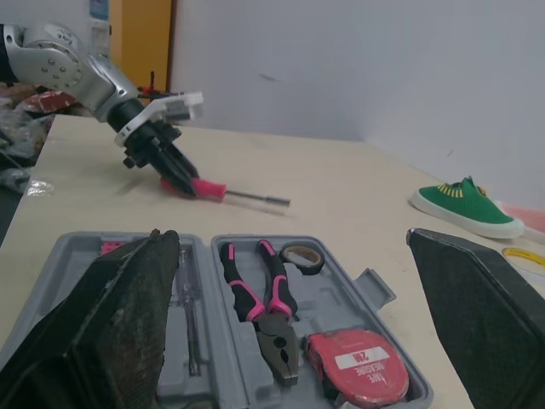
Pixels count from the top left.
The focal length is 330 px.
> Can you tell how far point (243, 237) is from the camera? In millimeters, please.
337 millimeters, roughly.
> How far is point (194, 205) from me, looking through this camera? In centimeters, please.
It's 41 centimeters away.
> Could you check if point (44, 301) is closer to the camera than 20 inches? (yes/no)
yes
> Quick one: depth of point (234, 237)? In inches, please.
I'd estimate 13 inches.
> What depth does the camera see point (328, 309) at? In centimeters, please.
27 centimeters or so.
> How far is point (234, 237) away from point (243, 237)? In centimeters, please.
approx 1 centimeter
